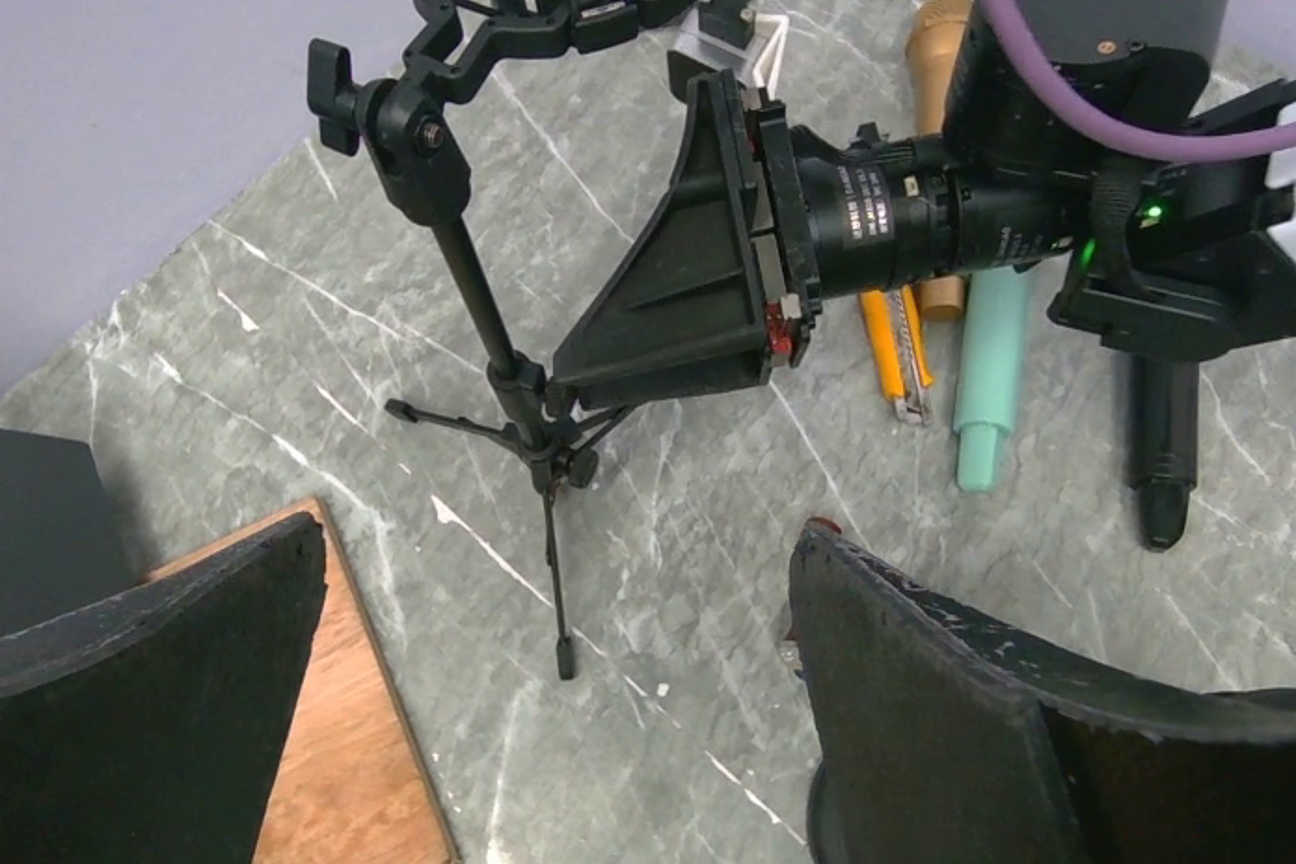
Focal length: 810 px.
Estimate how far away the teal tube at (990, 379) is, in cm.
43.9
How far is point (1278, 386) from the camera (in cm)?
46.5
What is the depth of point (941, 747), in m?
0.09
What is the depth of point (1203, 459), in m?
0.45
